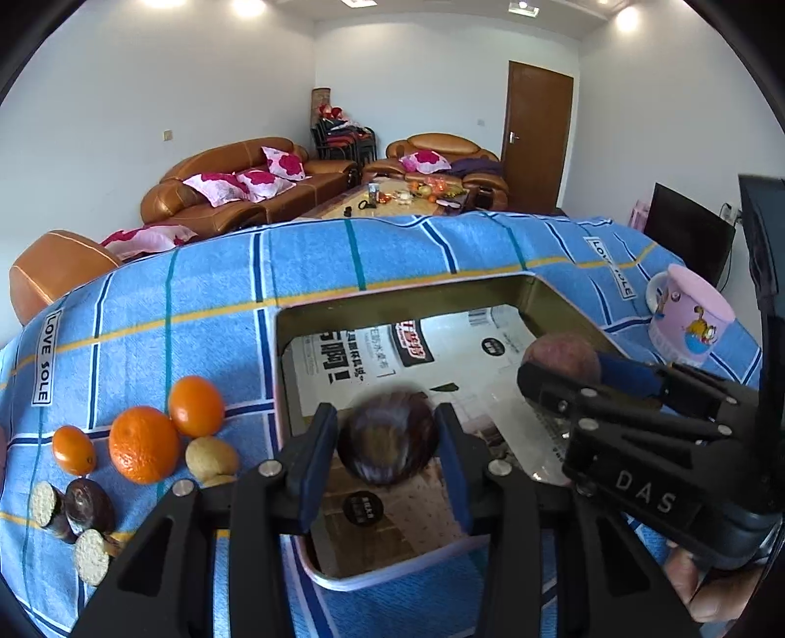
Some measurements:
The dark purple round fruit at (387, 444) measures 39 millimeters across.
Measured in 3D, the distance from the blue checked cloth at (196, 294) to the dark purple round fruit at (387, 444) is 189 millimeters.
Of the blue checked cloth and the pale yellow-brown fruit at (212, 458), the one nearer the lens is the pale yellow-brown fruit.
